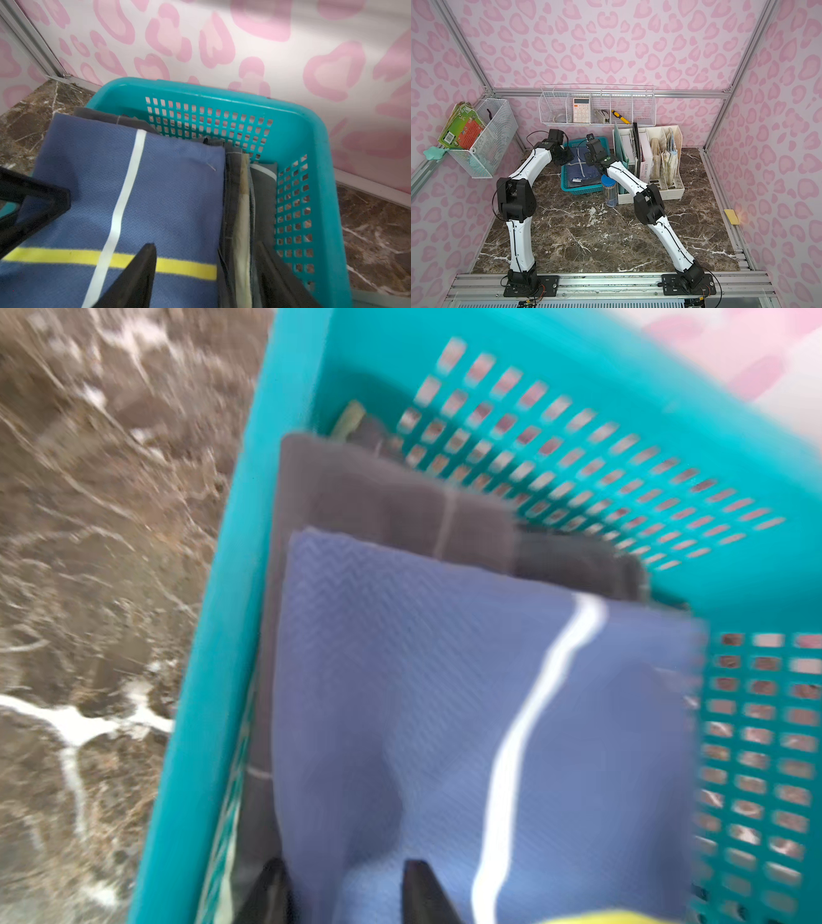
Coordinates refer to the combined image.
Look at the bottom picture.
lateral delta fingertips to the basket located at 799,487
Close to 16.1 cm right.
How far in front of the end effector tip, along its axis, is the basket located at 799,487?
9.5 cm.
